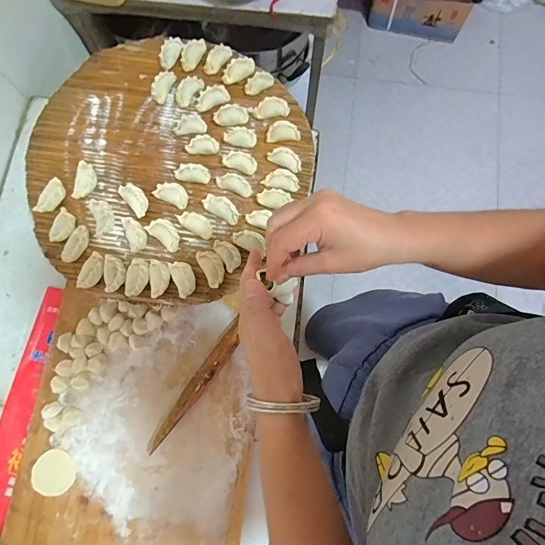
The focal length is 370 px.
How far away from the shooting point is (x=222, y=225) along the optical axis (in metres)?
0.583

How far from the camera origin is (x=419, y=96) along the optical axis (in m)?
1.605

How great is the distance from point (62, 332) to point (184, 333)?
210 mm

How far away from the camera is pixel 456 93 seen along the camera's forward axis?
1612 mm

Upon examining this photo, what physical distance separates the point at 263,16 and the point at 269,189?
45.6 centimetres

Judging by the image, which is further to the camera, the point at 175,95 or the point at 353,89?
the point at 353,89

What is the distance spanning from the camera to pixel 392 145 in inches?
60.07

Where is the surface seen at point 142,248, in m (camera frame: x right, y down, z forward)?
(-0.199, -0.037, 0.571)

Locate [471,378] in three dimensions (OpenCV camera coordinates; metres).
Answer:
(0.146, 0.078, 0.273)

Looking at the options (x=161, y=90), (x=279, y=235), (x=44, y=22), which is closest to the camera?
(x=279, y=235)

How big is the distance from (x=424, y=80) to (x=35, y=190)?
1.614 meters

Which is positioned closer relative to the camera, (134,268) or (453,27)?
(134,268)

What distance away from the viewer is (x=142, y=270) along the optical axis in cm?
54.8

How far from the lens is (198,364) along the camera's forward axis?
63.3 centimetres

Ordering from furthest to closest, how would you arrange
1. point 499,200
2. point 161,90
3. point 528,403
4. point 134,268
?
point 499,200 → point 161,90 → point 134,268 → point 528,403

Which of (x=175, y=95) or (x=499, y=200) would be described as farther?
(x=499, y=200)

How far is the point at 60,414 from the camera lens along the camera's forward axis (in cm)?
60.6

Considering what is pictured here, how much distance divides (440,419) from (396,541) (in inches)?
3.32

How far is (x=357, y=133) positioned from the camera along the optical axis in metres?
1.515

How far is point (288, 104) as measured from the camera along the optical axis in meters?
0.612

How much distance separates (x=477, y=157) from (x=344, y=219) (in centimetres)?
153.9

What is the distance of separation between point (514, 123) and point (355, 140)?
69.9cm

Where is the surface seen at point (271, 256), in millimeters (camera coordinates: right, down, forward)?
(-1, -13, 310)
